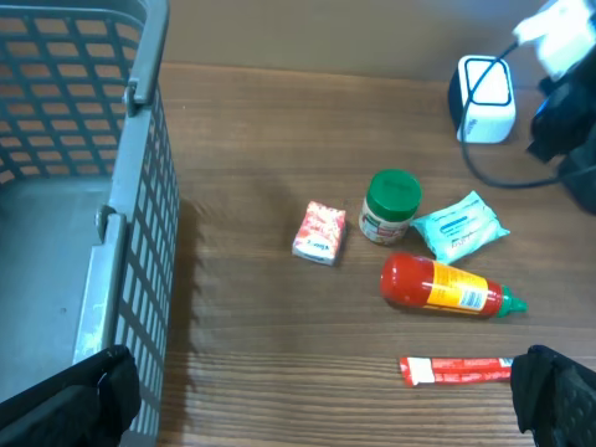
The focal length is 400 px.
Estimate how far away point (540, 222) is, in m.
0.593
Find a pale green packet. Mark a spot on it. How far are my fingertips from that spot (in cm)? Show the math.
Where the fingertips would meet: at (326, 366), depth ≈ 9.5 cm
Pale green packet: at (461, 227), depth ≈ 53.9 cm
Forward = object depth - fingertip depth = 53.9 - 9.5 = 44.4 cm
Right of the fingertips ≈ 17.6 cm
Down from the fingertips ≈ -2.9 cm
Total distance = √(forward² + right² + down²) = √(44.4² + 17.6² + (-2.9)²) = 47.8 cm
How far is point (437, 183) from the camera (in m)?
0.616
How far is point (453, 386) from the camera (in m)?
0.456
